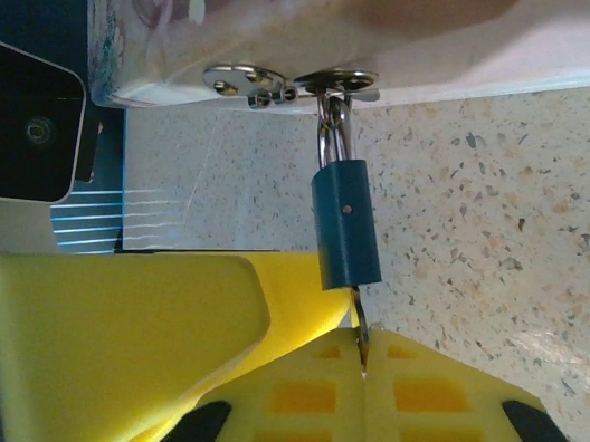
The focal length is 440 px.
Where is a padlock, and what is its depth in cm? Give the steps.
Position in the image: (340, 185)
Edge pixels: (331, 96), (352, 287)
Apparent size = sqrt((352 - 331)**2 + (287 - 96)**2) = 192 px
Actual size ~ 3.9 cm
Distance from the camera = focal length * actual size / apparent size = 440 * 3.9 / 192 = 8.9 cm
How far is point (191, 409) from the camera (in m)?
0.063
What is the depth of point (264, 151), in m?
0.245
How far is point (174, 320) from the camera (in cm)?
6.7
